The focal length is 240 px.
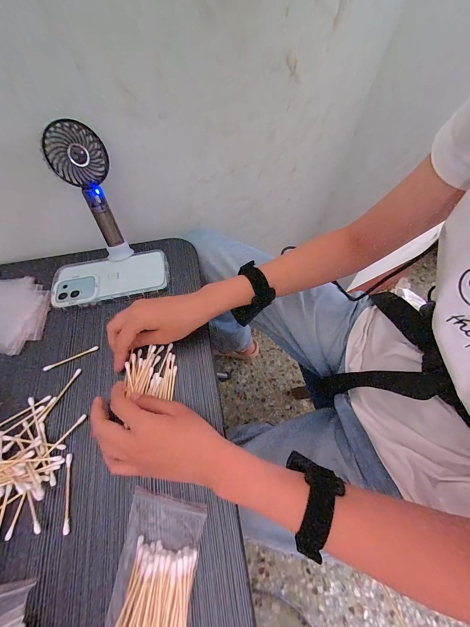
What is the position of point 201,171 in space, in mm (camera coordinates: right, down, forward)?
(-60, -251, 428)

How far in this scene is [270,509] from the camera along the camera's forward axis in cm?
21.8

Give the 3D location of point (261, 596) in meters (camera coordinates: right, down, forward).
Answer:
(0.060, 0.654, 0.558)

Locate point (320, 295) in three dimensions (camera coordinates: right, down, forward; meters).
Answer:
(0.142, -0.030, 0.402)

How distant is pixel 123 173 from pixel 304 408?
738mm

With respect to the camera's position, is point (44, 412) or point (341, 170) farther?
point (341, 170)

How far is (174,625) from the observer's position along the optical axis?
19.9cm

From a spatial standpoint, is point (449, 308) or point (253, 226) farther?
point (253, 226)

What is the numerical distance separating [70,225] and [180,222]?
20.1 cm

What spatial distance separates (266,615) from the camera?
1.773 ft

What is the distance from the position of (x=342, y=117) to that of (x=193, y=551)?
0.690 metres

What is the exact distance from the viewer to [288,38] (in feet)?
1.066

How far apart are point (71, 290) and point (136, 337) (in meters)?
0.153

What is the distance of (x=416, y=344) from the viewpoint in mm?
305

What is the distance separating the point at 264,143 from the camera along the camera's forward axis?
446mm

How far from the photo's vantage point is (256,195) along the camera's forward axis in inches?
20.76

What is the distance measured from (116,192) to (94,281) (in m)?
0.163

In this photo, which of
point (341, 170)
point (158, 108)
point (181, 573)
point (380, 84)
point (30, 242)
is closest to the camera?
point (181, 573)

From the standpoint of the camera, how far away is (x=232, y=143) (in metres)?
0.411

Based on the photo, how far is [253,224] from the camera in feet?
1.940

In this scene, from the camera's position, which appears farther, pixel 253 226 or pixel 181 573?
pixel 253 226

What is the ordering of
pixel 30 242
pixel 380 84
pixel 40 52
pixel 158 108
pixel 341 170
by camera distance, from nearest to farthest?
1. pixel 40 52
2. pixel 158 108
3. pixel 30 242
4. pixel 380 84
5. pixel 341 170

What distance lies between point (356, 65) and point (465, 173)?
0.354 metres
